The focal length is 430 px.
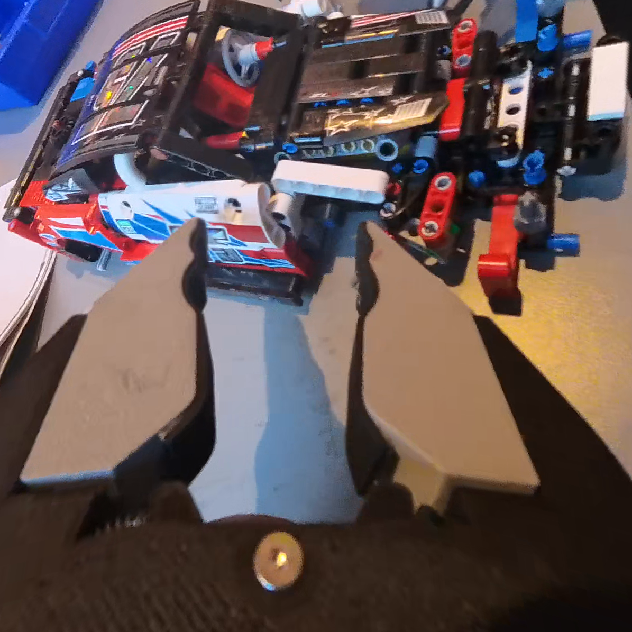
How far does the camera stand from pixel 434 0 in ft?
0.47

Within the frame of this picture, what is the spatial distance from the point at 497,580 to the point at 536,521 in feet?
0.04

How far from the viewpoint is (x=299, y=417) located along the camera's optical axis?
0.537ft

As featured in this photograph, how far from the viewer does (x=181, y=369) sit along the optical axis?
79mm

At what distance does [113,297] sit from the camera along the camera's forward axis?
0.09m

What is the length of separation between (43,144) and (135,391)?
0.798 ft

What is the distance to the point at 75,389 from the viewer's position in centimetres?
7.4

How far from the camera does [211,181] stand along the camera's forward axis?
0.496ft

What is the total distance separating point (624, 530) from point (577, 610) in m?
0.01

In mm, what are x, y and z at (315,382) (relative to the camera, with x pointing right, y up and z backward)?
(-2, -23, -165)

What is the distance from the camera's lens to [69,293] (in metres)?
0.26

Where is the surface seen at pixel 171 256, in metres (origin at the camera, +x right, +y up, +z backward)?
(-0.038, 0.016, -0.106)

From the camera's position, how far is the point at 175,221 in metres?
0.16

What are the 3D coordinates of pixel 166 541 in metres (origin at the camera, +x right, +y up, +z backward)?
(-0.019, -0.026, -0.054)

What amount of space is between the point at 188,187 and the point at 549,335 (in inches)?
5.17

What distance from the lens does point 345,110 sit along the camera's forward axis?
0.430 ft
